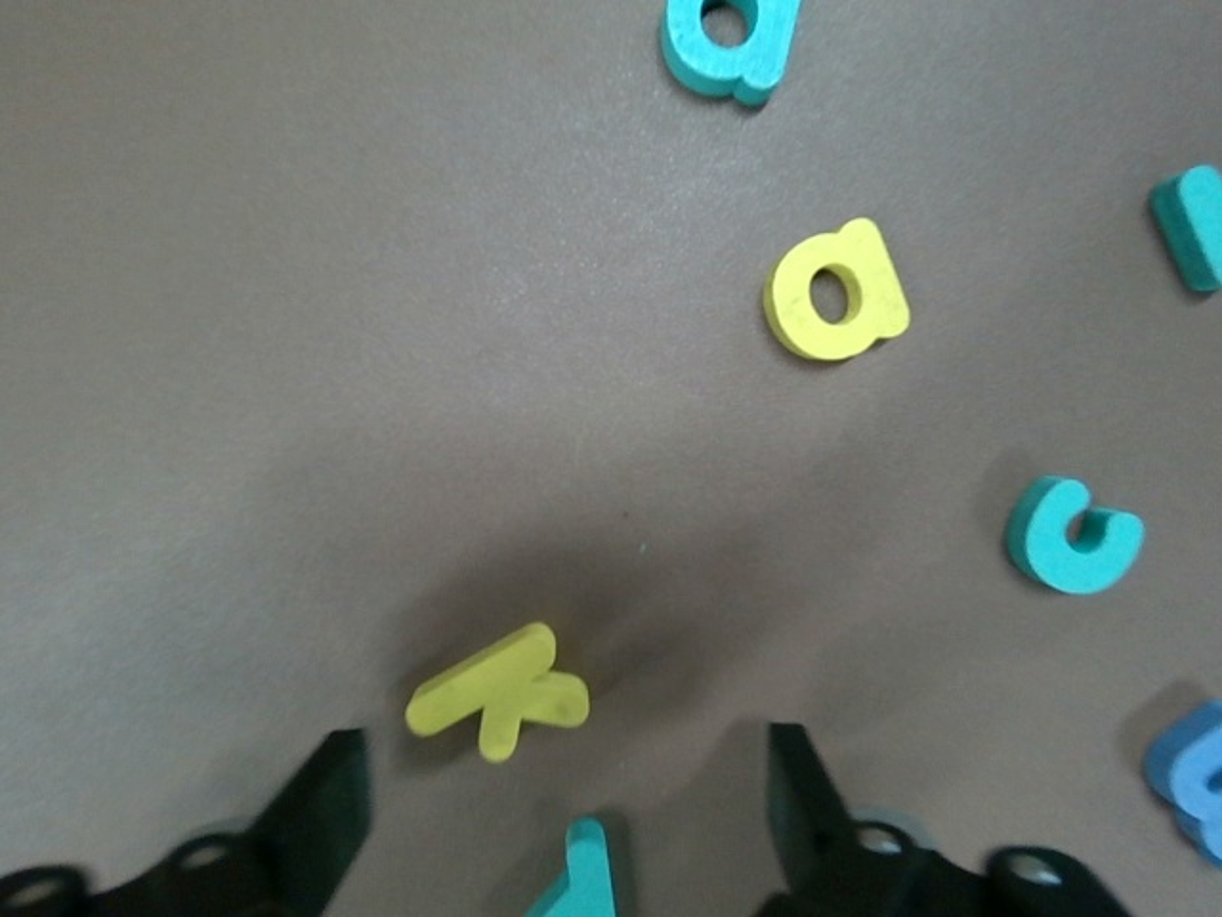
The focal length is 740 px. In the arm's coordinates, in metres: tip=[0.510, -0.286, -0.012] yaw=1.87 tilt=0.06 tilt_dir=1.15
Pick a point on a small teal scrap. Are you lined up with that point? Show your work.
Small teal scrap: pixel (1186, 201)
Spot straight below the gripper: (570, 746)
Offset right in the image ≈ 0.124 m
Offset up in the image ≈ 0.114 m
Image right, in the arm's axes = (cos(yaw), sin(yaw)) = (cos(1.87), sin(1.87)) = (-0.295, 0.956)
Image up, in the arm's axes = (-sin(yaw), cos(yaw)) = (-0.956, -0.295)
Move = offset right × image right + offset up × image up = 0.124 × (-0.295, 0.956) + 0.114 × (-0.956, -0.295) = (-0.146, 0.085) m
New position = tip + move = (0.510, -0.286) + (-0.146, 0.085) = (0.364, -0.201) m
Distance to move = √((-0.146)² + 0.085²) = 0.169 m
Lined up (within 0.02 m)? 0.169 ≥ 0.02, so no
